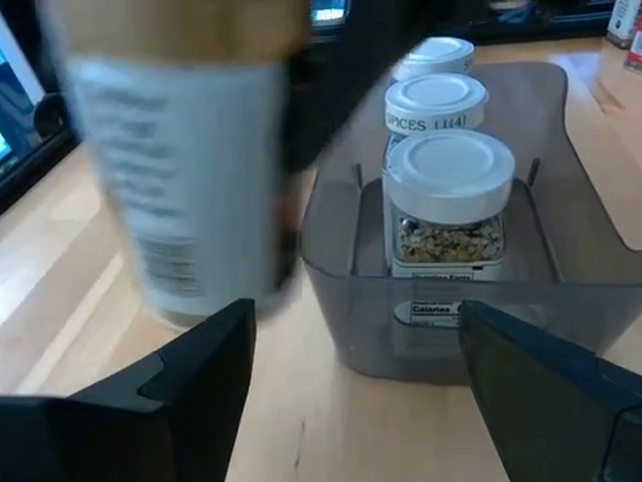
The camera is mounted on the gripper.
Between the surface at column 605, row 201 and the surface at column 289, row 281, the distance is 268 millimetres.
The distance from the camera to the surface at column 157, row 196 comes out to 99 millimetres.
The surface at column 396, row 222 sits 169 millimetres from the camera.
